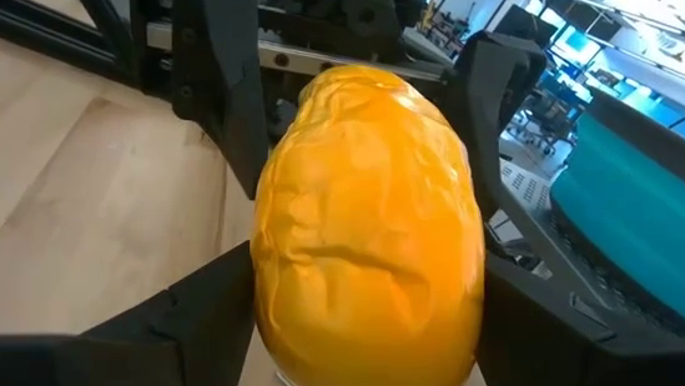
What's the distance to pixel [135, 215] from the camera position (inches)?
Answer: about 12 in
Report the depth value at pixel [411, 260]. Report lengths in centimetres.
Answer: about 8 cm
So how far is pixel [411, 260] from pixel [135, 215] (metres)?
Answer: about 0.28 m
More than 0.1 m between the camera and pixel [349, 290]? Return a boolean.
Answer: false
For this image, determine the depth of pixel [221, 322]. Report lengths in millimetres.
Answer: about 75 mm
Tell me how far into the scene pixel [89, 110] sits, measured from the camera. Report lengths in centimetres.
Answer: about 36 cm
